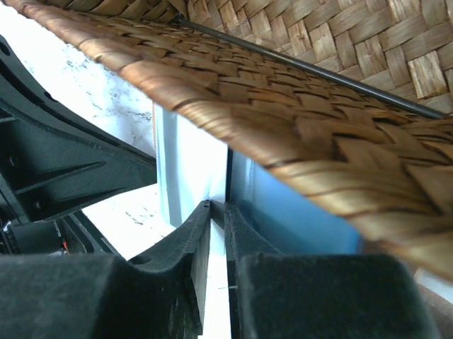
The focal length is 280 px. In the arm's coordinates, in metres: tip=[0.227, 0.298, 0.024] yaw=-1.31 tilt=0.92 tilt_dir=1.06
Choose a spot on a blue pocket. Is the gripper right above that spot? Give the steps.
Blue pocket: pixel (297, 219)
Going straight down, the gripper lands at: (217, 207)
Error right in the picture: about 0.049 m
Error up in the picture: about 0.010 m (as if seen from straight overhead; perspective puts the point's pixel below the landing spot)
Picture right, in the arm's axes = (cos(yaw), sin(yaw)) = (cos(-1.31), sin(-1.31)) = (0.258, -0.966)
Picture up, in the arm's axes = (-sin(yaw), cos(yaw)) = (0.966, 0.258)
Move = error right * picture right + error up * picture up = 0.049 * (0.258, -0.966) + 0.010 * (0.966, 0.258) = (0.022, -0.045) m
Target = tip + move = (0.227, 0.298) + (0.022, -0.045) = (0.249, 0.253) m
Length of the move = sqrt(0.022^2 + (-0.045)^2) = 0.050 m
Lined up (within 0.02 m)? 0.050 >= 0.02, so no
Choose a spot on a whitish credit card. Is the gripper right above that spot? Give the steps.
Whitish credit card: pixel (190, 165)
Going straight down, the gripper lands at: (217, 207)
Error right in the picture: about -0.020 m
Error up in the picture: about 0.020 m
Picture right, in the arm's axes = (cos(yaw), sin(yaw)) = (cos(-1.31), sin(-1.31)) = (0.258, -0.966)
Picture up, in the arm's axes = (-sin(yaw), cos(yaw)) = (0.966, 0.258)
Move = error right * picture right + error up * picture up = -0.020 * (0.258, -0.966) + 0.020 * (0.966, 0.258) = (0.014, 0.024) m
Target = tip + move = (0.227, 0.298) + (0.014, 0.024) = (0.241, 0.322) m
Length of the move = sqrt(0.014^2 + 0.024^2) = 0.028 m
Lined up (within 0.02 m)? 0.028 >= 0.02, so no
